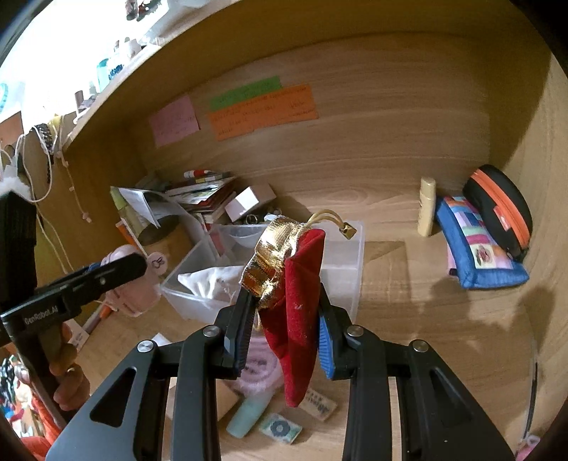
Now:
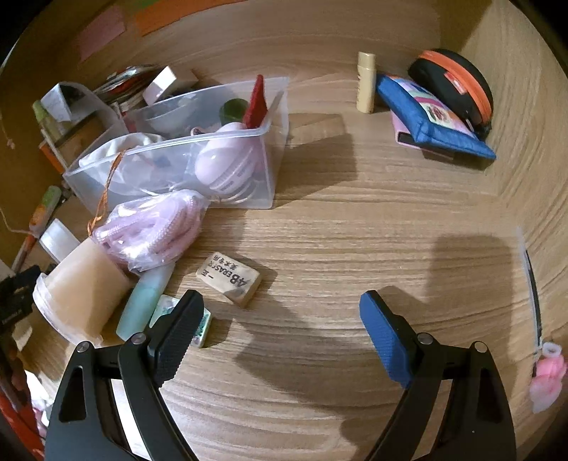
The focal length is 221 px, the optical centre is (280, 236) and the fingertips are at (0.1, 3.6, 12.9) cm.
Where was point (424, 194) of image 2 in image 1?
[461, 331]
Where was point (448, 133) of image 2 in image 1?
[489, 274]
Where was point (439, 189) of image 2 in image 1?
[474, 323]
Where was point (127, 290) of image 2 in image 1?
[236, 402]
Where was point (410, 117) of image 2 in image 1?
[460, 265]
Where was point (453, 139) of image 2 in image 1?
[492, 279]
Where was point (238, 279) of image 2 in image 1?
[323, 407]
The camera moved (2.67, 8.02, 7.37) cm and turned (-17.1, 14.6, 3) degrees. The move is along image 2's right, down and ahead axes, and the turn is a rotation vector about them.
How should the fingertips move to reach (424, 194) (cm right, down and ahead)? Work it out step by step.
In image 1: (461, 331)
Lens distortion: too large to triangulate
Estimated depth ≈ 17.4 cm
Right of the camera ≈ 13.7 cm
Down from the camera ≈ -4.0 cm
From the fingertips = (right, down, depth) − fingertips = (13.7, -4.0, 17.4) − (0.1, 3.6, 12.9) = (13.6, -7.6, 4.5) cm
Between the fingers? no
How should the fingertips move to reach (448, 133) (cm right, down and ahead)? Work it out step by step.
In image 1: (489, 274)
Lens distortion: too large to triangulate
Estimated depth ≈ 15.9 cm
Right of the camera ≈ 17.4 cm
Down from the camera ≈ -10.7 cm
From the fingertips = (right, down, depth) − fingertips = (17.4, -10.7, 15.9) − (0.1, 3.6, 12.9) = (17.3, -14.3, 3.0) cm
Between the fingers? no
